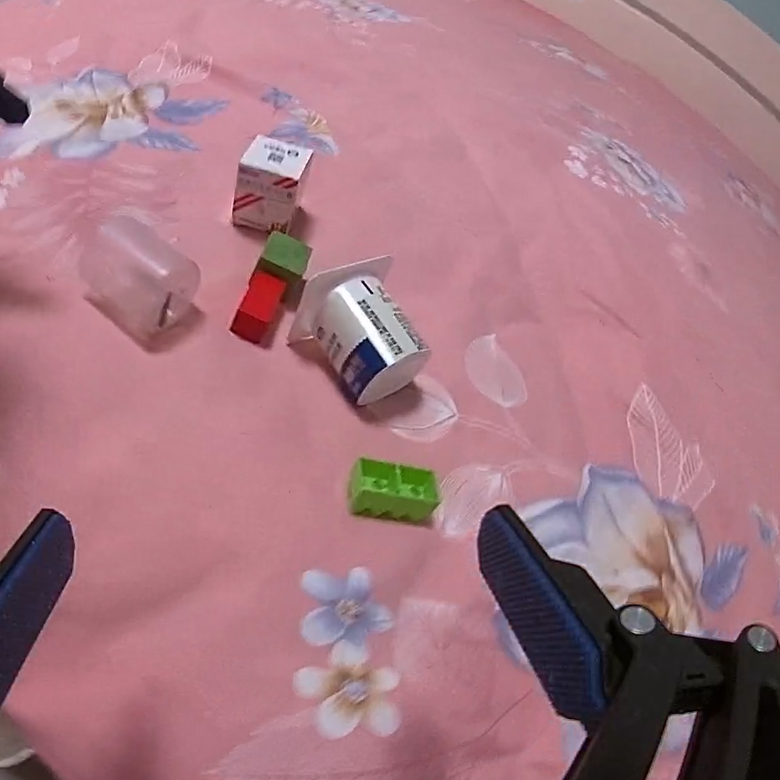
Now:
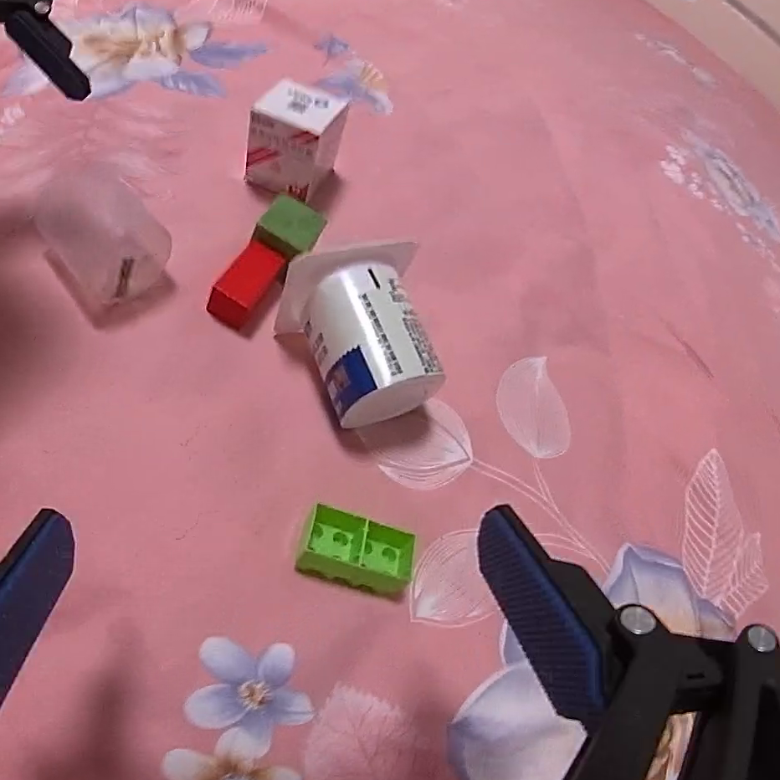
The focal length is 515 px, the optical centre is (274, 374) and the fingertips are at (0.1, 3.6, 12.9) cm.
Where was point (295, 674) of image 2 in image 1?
[373, 590]
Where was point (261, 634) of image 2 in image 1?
[341, 563]
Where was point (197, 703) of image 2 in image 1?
[308, 625]
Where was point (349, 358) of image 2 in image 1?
[361, 348]
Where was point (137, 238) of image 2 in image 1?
[178, 276]
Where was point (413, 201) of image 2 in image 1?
[375, 224]
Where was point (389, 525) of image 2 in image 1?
[414, 466]
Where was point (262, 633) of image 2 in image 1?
[342, 561]
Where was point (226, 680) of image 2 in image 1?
[326, 603]
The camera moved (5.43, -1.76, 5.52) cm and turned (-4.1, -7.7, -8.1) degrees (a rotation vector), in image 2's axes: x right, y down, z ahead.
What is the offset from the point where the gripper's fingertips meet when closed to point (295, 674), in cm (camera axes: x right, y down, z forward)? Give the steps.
In image 1: (373, 590)
Lens distortion: significant, but it mostly cancels in the depth
With the camera's turn undone = (373, 590) rotated by (4.1, 7.7, 8.1) degrees = (413, 570)
Disparity in x = 413 - 295 = 118 px
Pixels from centre = 413 - 274 = 139 px
Depth = (focal length * move right - pixels from centre * move ahead) / disparity = (515 * 5.43 - 139 * 5.52) / 118 = (2796.45 - 767.28) / 118 = 2029.17 / 118 = 17.2 cm
Right of the camera: about 0.8 cm
Down from the camera: about 11.4 cm
From the fingertips = (right, down, depth) - fingertips = (0.8, 11.4, 17.2) - (0.1, 3.6, 12.9) = (0.7, 7.8, 4.3) cm
Between the fingers? no
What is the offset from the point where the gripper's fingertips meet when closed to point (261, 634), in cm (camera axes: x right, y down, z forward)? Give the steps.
In image 1: (341, 563)
Lens distortion: significant, but it mostly cancels in the depth
With the camera's turn undone = (341, 563) rotated by (4.1, 7.7, 8.1) degrees = (385, 538)
Disparity in x = 385 - 261 = 124 px
Pixels from centre = 385 - 274 = 111 px
Depth = (focal length * move right - pixels from centre * move ahead) / disparity = (515 * 5.43 - 111 * 5.52) / 124 = (2796.45 - 612.72) / 124 = 2183.73 / 124 = 17.6 cm
Right of the camera: about -0.5 cm
Down from the camera: about 9.7 cm
From the fingertips = (right, down, depth) - fingertips = (-0.5, 9.7, 17.6) - (0.1, 3.6, 12.9) = (-0.6, 6.1, 4.7) cm
Between the fingers? no
